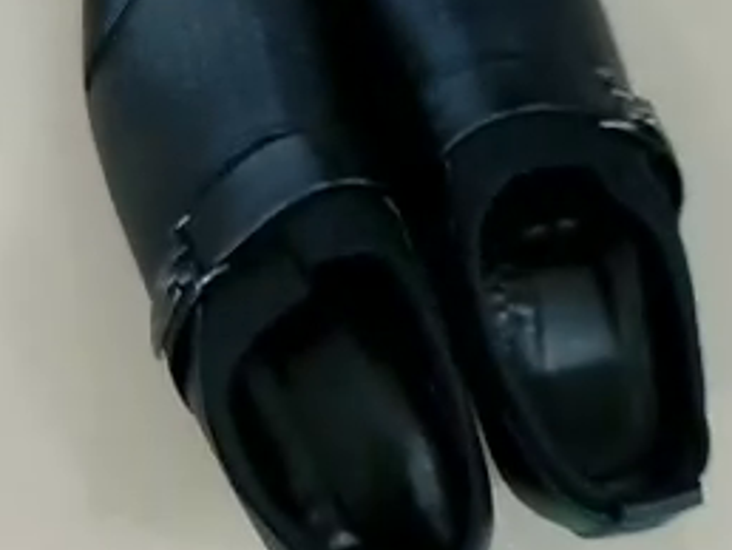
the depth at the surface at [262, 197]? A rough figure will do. The z-distance from the camera to the surface at [262, 197] is 0.27 m.
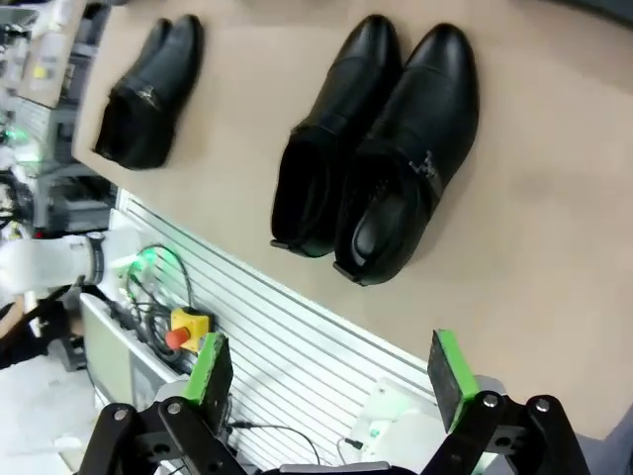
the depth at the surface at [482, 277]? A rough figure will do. The z-distance from the camera to the surface at [482, 277] is 0.33 m.
